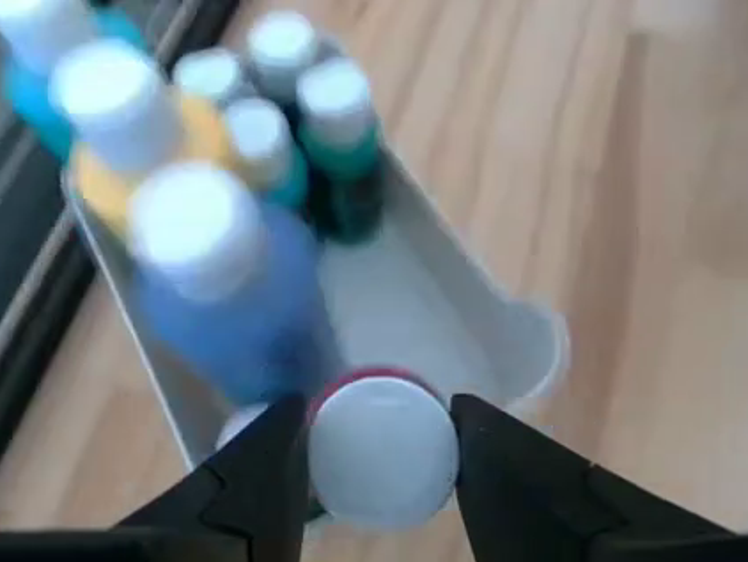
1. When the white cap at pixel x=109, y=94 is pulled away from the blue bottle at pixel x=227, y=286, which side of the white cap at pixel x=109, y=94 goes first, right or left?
left
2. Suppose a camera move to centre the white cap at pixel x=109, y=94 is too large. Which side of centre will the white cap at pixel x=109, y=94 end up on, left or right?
right
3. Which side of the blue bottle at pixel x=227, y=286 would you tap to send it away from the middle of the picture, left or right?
right
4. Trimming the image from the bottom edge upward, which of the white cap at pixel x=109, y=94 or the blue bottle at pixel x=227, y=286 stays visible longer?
the white cap
